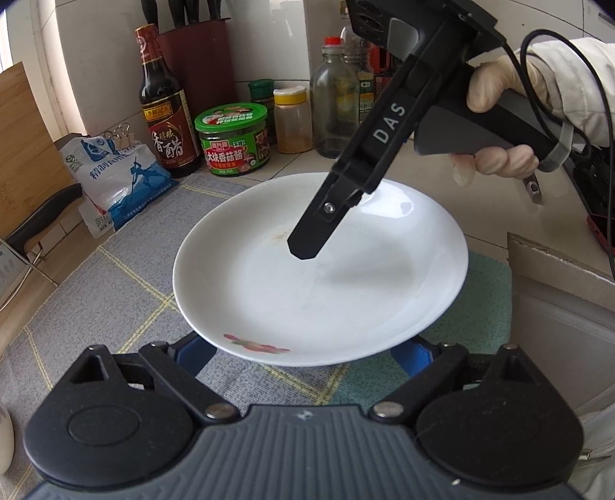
closer to camera: the spot at pixel (418, 379) or the spot at pixel (400, 278)?
Answer: the spot at pixel (418, 379)
Estimate depth: the spot at pixel (313, 92).
Answer: approx. 33.4 centimeters
How far is the spot at pixel (395, 159) from where the picture was taken?
Answer: approx. 38.0 centimeters
